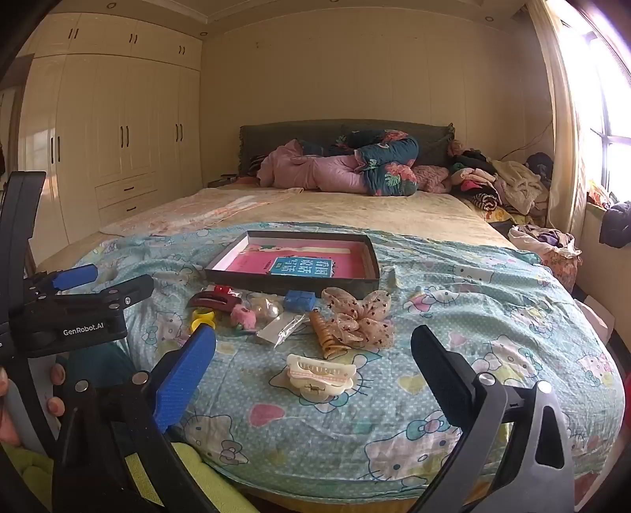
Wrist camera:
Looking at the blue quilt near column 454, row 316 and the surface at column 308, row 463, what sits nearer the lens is the surface at column 308, row 463.
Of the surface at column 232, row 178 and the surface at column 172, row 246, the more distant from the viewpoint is the surface at column 232, row 178.
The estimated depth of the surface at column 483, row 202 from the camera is 136 centimetres.
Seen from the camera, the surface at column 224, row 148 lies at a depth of 262 centimetres.
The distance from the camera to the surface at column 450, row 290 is 38 centimetres.
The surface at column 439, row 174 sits 160 centimetres from the camera.
